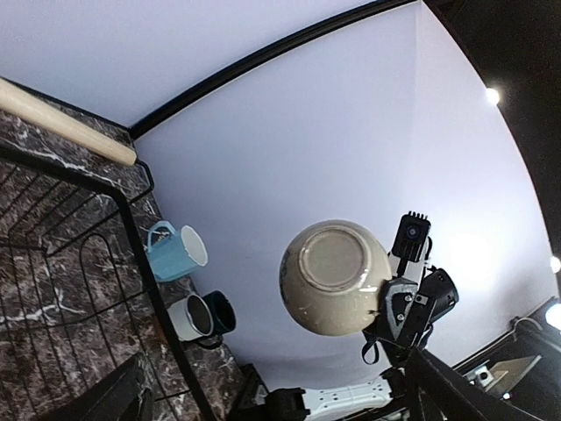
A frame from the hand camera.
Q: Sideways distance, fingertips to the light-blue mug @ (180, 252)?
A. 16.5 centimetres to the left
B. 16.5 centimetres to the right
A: A
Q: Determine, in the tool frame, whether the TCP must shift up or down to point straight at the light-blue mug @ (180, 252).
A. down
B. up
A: A
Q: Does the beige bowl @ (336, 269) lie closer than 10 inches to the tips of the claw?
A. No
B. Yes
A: B
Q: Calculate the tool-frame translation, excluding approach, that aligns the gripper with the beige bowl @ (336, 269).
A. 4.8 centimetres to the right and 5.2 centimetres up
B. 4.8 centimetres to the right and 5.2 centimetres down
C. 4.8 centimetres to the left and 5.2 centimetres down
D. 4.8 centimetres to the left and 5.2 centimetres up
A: B
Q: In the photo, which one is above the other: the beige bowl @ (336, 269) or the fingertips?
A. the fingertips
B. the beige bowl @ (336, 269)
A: B
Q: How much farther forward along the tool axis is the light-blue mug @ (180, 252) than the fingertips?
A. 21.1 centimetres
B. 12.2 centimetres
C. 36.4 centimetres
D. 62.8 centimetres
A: C
